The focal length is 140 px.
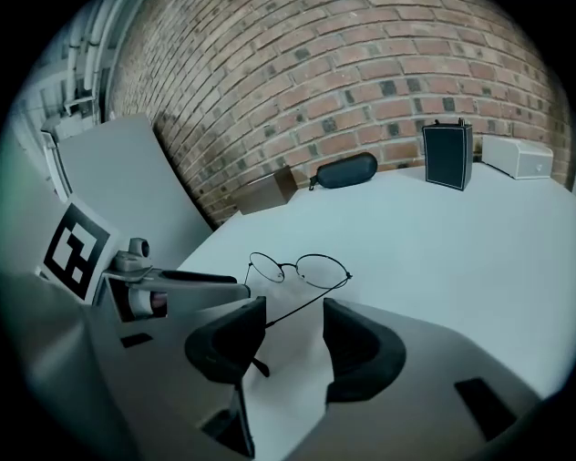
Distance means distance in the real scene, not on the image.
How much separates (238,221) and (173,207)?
428 mm

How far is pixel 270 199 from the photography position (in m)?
0.423

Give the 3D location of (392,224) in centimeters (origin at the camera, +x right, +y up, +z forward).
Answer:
(15.7, 0.9, 17.7)

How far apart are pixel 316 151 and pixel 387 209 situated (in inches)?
11.67

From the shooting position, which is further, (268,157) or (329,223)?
(268,157)

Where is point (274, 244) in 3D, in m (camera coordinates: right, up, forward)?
(-0.026, -0.028, 0.268)

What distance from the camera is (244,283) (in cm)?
21.3

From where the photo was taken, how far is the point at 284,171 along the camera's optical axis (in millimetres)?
430

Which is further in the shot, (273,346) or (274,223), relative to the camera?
(274,223)

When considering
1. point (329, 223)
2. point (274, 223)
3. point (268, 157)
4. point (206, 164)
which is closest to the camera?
point (329, 223)

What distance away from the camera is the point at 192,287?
0.096m

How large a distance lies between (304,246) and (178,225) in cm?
69.5

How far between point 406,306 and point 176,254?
0.819 m

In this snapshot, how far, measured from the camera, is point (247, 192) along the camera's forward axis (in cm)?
43.4

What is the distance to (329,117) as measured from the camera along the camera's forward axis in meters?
0.318

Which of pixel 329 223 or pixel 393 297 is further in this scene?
pixel 329 223

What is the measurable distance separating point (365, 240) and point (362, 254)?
0.028 meters

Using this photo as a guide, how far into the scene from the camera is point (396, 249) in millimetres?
144

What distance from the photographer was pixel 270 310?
156 millimetres

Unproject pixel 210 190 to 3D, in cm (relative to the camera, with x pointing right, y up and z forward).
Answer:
(-41.6, 21.3, 67.4)

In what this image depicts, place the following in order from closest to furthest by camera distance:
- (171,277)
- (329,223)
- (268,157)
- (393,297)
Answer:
(393,297) → (171,277) → (329,223) → (268,157)

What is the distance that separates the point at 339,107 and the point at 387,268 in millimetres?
419

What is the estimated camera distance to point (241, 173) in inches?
21.53
